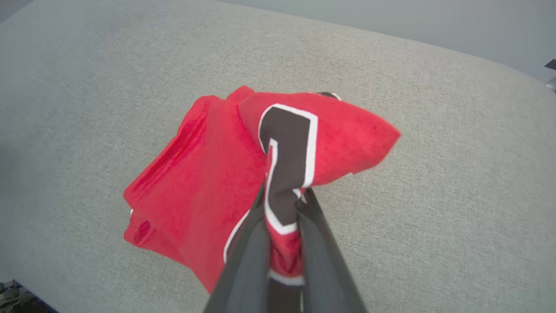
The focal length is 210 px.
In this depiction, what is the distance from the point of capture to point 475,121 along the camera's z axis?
25.1cm

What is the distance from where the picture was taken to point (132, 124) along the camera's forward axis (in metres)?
0.26

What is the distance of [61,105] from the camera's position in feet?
0.93

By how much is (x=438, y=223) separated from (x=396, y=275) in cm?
6.6

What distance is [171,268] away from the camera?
0.20 metres

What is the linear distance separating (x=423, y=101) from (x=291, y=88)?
16.6 centimetres

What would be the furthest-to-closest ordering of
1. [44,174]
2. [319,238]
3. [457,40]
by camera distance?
[457,40] → [44,174] → [319,238]

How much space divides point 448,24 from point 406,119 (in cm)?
35.7

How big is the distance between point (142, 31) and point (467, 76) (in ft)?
1.62

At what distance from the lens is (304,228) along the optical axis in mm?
69

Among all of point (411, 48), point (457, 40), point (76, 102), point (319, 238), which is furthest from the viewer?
point (457, 40)

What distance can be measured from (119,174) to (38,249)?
4.80 inches

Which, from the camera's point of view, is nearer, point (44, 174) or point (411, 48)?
point (44, 174)

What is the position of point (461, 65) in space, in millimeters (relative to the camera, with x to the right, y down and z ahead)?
(268, -130, 300)

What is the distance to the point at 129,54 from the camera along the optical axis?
1.031 ft

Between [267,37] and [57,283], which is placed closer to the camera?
[57,283]

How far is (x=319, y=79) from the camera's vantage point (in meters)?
0.28

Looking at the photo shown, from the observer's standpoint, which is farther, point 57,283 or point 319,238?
point 57,283

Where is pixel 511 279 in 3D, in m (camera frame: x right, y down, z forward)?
(0.218, 0.115, 0.183)

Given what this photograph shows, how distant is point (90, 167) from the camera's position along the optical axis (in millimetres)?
245

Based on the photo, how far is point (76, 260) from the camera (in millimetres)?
217

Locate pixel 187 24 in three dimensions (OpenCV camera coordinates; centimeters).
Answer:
(-14.6, -21.4, 34.3)

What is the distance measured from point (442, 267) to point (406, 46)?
30.6cm
